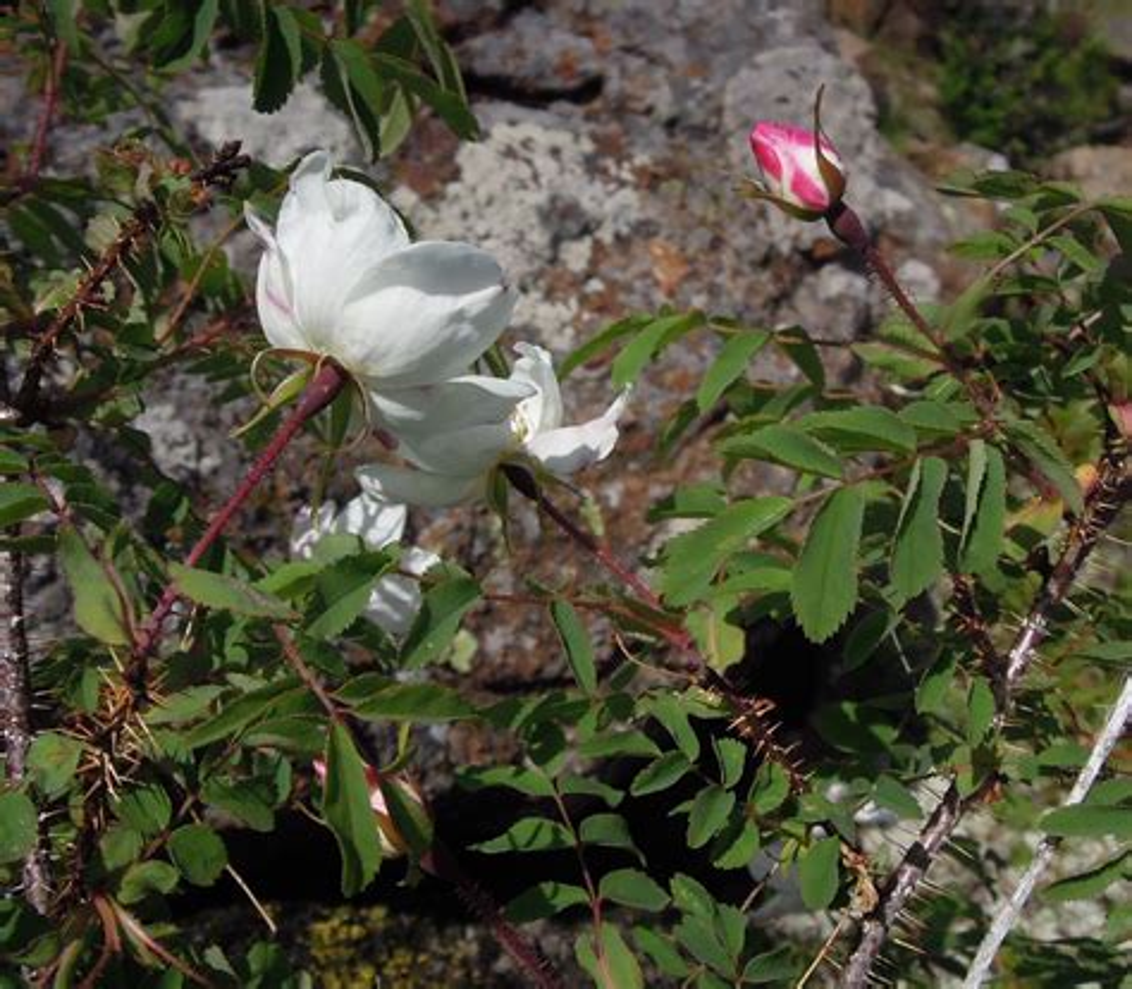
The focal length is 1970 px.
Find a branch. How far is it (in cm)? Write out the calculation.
Position in the image: (230, 507)
Endpoints: (127, 682), (335, 364)
Size in the image = sqrt((335 - 127)**2 + (682 - 364)**2) = 380 px
Physical size ~ 5.8 cm
Distance = focal length * physical size / size in the image = 1970 * 5.8 / 380 = 30.1 cm
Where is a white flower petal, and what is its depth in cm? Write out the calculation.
Position in the image: (330, 244)
Endpoints: (318, 352), (328, 156)
Size in the image = sqrt((328 - 318)**2 + (352 - 156)**2) = 196 px
Physical size ~ 3.0 cm
Distance = focal length * physical size / size in the image = 1970 * 3.0 / 196 = 30.2 cm
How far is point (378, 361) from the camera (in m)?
0.304
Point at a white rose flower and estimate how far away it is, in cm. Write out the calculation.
Position in the image: (373, 285)
Endpoints: (247, 216), (488, 347)
Size in the image = sqrt((488 - 247)**2 + (347 - 216)**2) = 274 px
Physical size ~ 4.2 cm
Distance = focal length * physical size / size in the image = 1970 * 4.2 / 274 = 30.2 cm
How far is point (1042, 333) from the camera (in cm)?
41.0
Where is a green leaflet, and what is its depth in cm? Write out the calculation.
Position in the image: (829, 567)
Endpoints: (813, 641), (846, 488)
Size in the image = sqrt((846 - 813)**2 + (641 - 488)**2) = 157 px
Physical size ~ 2.6 cm
Distance = focal length * physical size / size in the image = 1970 * 2.6 / 157 = 32.6 cm
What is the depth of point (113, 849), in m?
0.314
